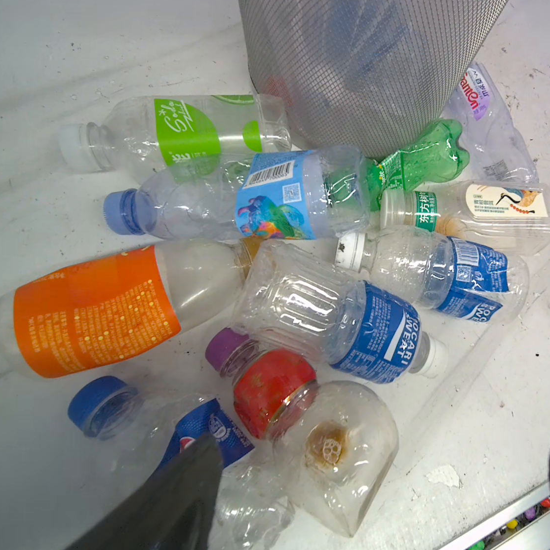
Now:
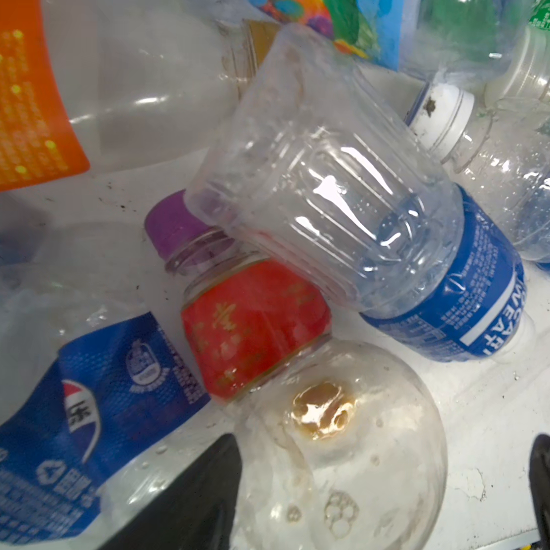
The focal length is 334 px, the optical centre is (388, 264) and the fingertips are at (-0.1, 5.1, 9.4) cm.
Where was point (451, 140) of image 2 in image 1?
[359, 258]
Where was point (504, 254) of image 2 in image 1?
[396, 306]
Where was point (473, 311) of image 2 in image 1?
[383, 339]
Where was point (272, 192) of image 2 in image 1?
[270, 310]
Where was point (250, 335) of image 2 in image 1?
[271, 389]
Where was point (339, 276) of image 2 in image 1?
[310, 341]
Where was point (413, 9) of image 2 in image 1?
[313, 218]
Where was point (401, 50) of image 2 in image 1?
[314, 232]
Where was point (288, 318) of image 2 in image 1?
[291, 376]
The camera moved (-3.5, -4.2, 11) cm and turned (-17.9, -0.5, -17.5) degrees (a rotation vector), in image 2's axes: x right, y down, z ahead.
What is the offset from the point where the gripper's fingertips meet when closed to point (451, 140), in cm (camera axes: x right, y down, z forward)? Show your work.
Match in image 1: (359, 258)
Lens distortion: small
Corrected for the turn = (359, 258) rotated by (17.9, 0.5, 17.5) degrees = (380, 142)
Disparity in x = 380 − 451 = -71 px
Pixels from centre = 380 − 388 = -8 px
Depth = (focal length × move right − pixels from centre × move ahead) / disparity = (334 × (-3.5) − (-8) × 11) / (-71) = (-1169 − (-88)) / (-71) = -1081 / (-71) = 15.2 cm
Right of the camera ≈ 2.9 cm
Down from the camera ≈ -5.3 cm
From the fingertips = (right, down, depth) − fingertips = (2.9, -5.3, 15.2) − (-0.1, 5.1, 9.4) = (3.0, -10.4, 5.8) cm
Between the fingers? no
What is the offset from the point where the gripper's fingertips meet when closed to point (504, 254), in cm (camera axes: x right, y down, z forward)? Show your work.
Match in image 1: (396, 306)
Lens distortion: small
Corrected for the turn = (396, 306) rotated by (17.9, 0.5, 17.5) degrees = (402, 203)
Disparity in x = 402 − 504 = -102 px
Pixels from centre = 402 − 388 = 14 px
Depth = (focal length × move right − pixels from centre × move ahead) / disparity = (334 × (-3.5) − 14 × 11) / (-102) = (-1169 − 154) / (-102) = -1323 / (-102) = 13.0 cm
Right of the camera = (x − centre x) × depth / focal length = (504 − 388) × 13.0 / 334 = 4.5 cm
Down from the camera = (y − centre y) × depth / focal length = (254 − 264) × 13.0 / 334 = -0.4 cm
From the fingertips = (right, down, depth) − fingertips = (4.5, -0.4, 13.0) − (-0.1, 5.1, 9.4) = (4.6, -5.5, 3.6) cm
Between the fingers? no
